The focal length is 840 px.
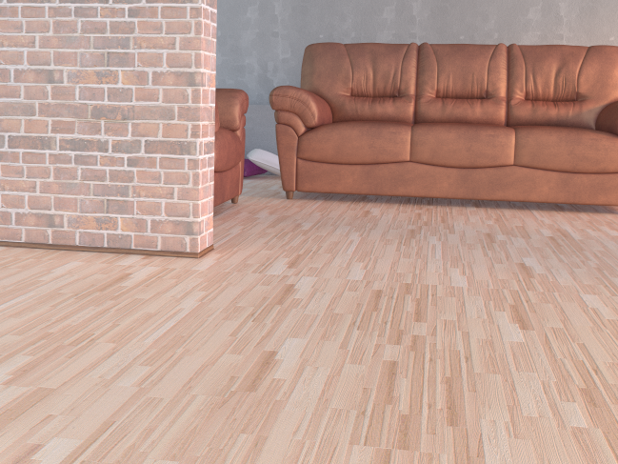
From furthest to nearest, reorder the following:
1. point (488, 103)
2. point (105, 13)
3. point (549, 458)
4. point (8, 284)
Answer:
point (488, 103) → point (105, 13) → point (8, 284) → point (549, 458)

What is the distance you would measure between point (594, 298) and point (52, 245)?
1862 millimetres

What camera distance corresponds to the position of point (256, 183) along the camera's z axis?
5788mm

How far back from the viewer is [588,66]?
5.20 meters

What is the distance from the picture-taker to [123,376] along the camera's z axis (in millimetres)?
1702

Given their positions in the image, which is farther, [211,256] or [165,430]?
[211,256]

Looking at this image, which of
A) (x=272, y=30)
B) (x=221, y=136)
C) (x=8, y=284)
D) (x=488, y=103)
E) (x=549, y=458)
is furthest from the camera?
(x=272, y=30)

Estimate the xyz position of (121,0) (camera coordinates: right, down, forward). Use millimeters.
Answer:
(-657, -810, 2898)

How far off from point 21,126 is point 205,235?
78 centimetres

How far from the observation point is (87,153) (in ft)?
9.83

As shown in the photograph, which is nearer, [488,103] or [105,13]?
[105,13]

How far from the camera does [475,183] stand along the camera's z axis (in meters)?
4.69

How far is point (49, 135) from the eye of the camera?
3010 millimetres

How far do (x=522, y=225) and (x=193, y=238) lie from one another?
5.96 ft

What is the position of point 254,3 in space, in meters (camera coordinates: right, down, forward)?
(-0.42, -1.77, 6.46)

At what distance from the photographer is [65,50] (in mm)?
2953

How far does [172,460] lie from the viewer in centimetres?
132

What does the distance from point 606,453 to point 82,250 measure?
6.92ft

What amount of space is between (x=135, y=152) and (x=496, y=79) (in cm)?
298

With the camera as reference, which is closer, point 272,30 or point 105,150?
point 105,150

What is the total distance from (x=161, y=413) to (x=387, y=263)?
1609 mm

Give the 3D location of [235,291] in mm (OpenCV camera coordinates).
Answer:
(-217, 174, 2499)

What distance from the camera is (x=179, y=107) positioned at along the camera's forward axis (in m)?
2.92
